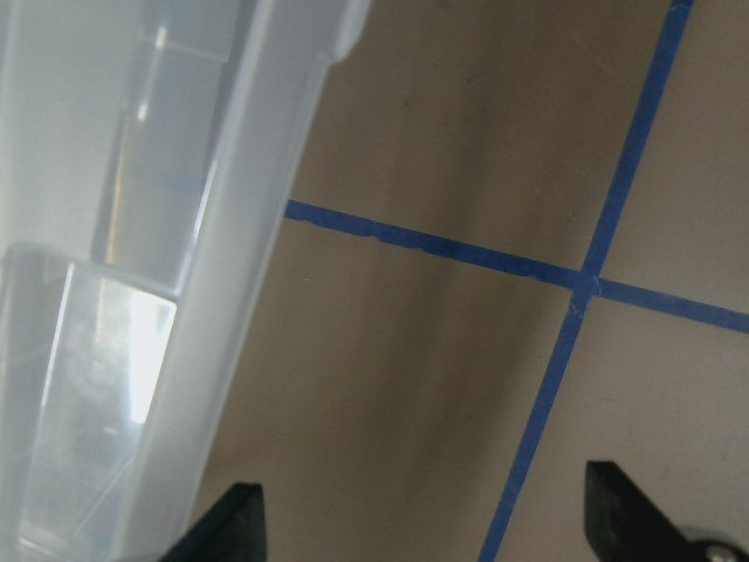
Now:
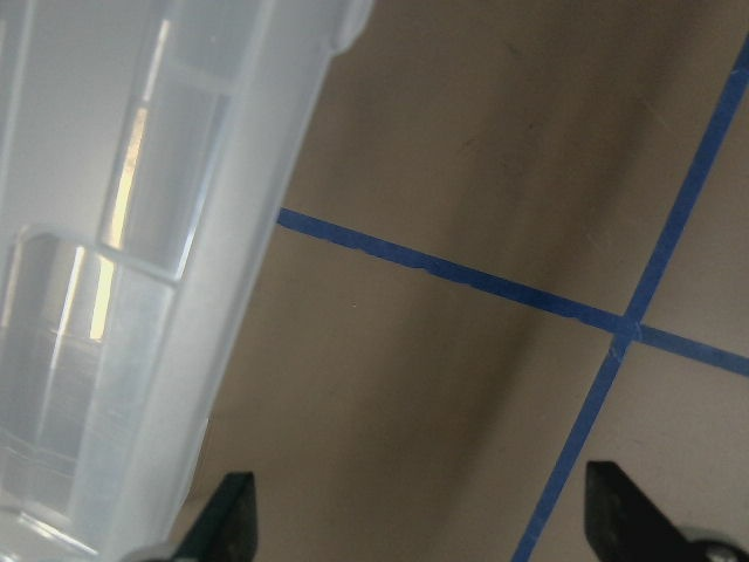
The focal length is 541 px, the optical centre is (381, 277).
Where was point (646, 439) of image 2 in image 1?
[615, 396]
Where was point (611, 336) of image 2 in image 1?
[570, 292]
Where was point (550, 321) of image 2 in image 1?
[507, 281]
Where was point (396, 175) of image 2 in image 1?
[336, 141]
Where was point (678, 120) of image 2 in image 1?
[619, 62]
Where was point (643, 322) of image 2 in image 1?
[601, 276]
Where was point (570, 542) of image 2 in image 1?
[547, 508]
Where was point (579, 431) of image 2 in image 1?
[546, 393]
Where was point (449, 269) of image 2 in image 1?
[399, 235]
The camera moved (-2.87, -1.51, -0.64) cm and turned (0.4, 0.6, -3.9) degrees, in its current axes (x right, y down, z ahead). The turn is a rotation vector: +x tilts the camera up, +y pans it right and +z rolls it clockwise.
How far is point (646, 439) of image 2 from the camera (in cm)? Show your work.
In image 1: (615, 396)
Lens distortion: small
Without the rotation = (615, 396) rotated by (-0.4, -0.6, 3.9) degrees = (600, 415)
Shift in x = 600 − 646 = -46 px
Pixels from centre = 600 − 381 = 219 px
Depth = (focal length × move right − pixels from centre × move ahead) ÷ shift = (541 × (-2.87) − 219 × (-0.64)) ÷ (-46) = (-1552.67 − (-140.16)) ÷ (-46) = -1412.51 ÷ (-46) = 30.7 cm
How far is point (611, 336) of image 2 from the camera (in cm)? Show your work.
In image 1: (570, 292)
Lens distortion: small
Without the rotation = (570, 292) rotated by (-0.4, -0.6, 3.9) degrees = (562, 308)
Shift in x = 562 − 611 = -49 px
Pixels from centre = 562 − 381 = 181 px
Depth = (focal length × move right − pixels from centre × move ahead) ÷ shift = (541 × (-2.87) − 181 × (-0.64)) ÷ (-49) = (-1552.67 − (-115.84)) ÷ (-49) = -1436.83 ÷ (-49) = 29.3 cm
